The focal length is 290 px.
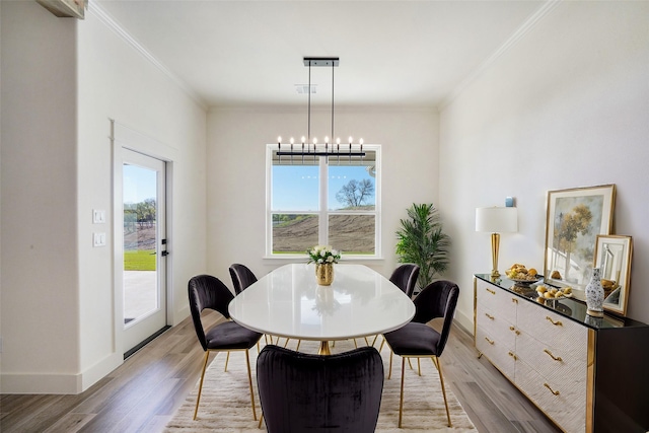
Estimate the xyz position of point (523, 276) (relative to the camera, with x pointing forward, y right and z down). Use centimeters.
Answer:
(225, 155, 46)

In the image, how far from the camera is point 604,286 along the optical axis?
1.70 meters

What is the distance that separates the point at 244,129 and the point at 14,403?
12.2 ft

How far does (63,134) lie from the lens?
7.15 feet

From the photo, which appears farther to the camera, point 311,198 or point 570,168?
point 311,198

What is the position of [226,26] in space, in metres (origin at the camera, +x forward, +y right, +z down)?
(2.52, -0.85, -1.64)

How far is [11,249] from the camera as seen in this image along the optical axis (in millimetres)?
2180

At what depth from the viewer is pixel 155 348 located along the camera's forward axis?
118 inches

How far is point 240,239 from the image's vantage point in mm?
4477

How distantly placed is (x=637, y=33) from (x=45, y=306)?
168 inches

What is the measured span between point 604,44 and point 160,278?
4447 mm

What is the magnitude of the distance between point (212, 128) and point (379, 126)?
2570 millimetres

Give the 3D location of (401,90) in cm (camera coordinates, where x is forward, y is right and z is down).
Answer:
(380, 100, -164)

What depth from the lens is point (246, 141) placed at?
4.46m

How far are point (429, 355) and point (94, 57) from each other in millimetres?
3404

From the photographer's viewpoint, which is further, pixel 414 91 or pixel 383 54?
pixel 414 91

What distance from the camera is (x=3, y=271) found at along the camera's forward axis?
218 cm

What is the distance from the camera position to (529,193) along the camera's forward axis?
250cm

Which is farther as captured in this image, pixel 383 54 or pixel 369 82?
pixel 369 82

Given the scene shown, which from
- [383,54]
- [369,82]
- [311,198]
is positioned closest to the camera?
[383,54]

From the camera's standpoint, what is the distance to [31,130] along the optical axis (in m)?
2.17

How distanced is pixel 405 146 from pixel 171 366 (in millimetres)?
4009

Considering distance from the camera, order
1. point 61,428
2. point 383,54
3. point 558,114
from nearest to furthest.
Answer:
point 61,428 < point 558,114 < point 383,54
